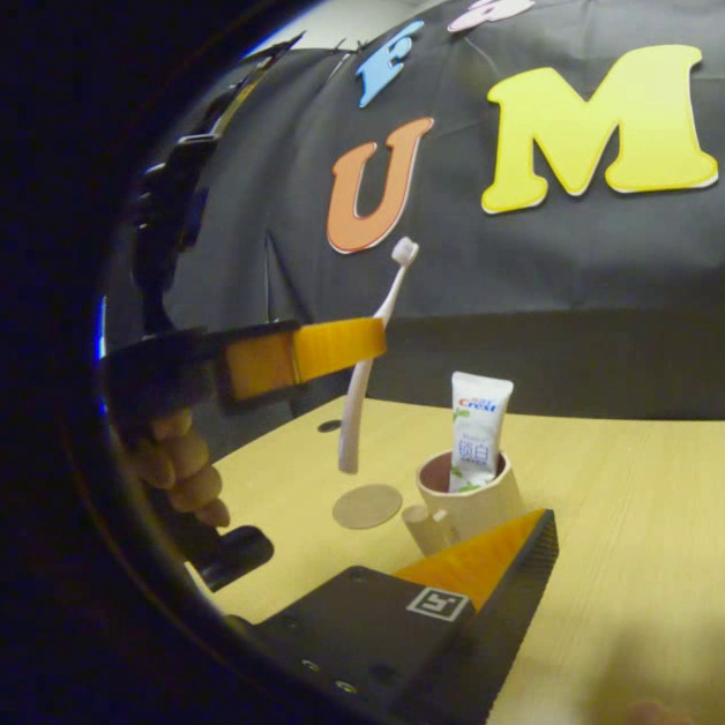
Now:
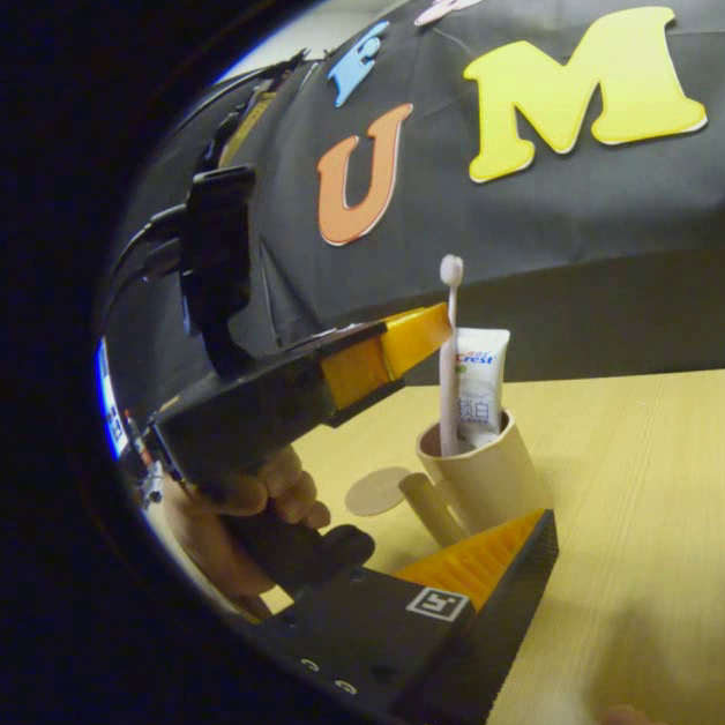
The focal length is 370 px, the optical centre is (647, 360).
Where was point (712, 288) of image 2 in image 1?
[704, 342]
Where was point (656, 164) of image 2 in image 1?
[664, 218]
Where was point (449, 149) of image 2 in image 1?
[464, 173]
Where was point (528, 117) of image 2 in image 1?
[545, 151]
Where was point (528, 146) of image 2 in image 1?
[541, 182]
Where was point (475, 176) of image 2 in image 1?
[486, 206]
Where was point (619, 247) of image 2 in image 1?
[619, 296]
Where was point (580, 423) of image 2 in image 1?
[565, 462]
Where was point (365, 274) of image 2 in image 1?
[365, 287]
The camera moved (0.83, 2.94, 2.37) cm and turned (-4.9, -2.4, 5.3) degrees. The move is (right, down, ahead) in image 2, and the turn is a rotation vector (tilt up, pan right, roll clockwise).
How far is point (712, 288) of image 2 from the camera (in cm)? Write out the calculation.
Same point in image 1: (704, 342)
Lens distortion: too large to triangulate
Depth ≈ 46.4 cm
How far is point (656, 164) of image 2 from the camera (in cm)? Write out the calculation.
Same point in image 1: (664, 218)
Lens distortion: too large to triangulate
Depth ≈ 40.1 cm
